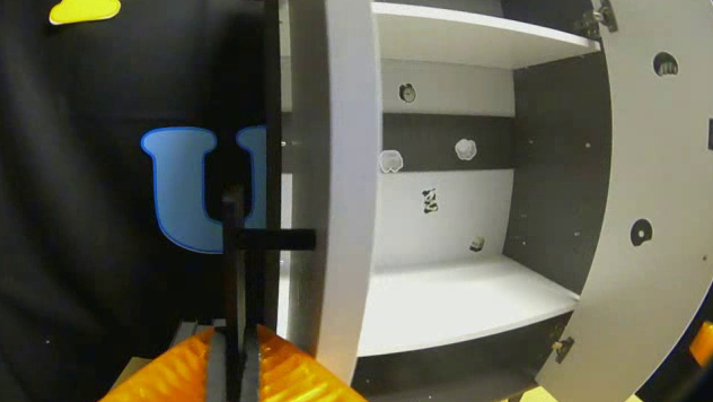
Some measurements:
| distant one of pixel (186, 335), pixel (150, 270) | Pixel (150, 270). |
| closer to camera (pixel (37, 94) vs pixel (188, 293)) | Pixel (37, 94). |
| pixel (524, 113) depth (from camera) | 70 centimetres. |
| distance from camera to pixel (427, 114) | 70 centimetres. |
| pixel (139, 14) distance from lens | 56 centimetres. |
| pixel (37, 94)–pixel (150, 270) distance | 53 centimetres. |
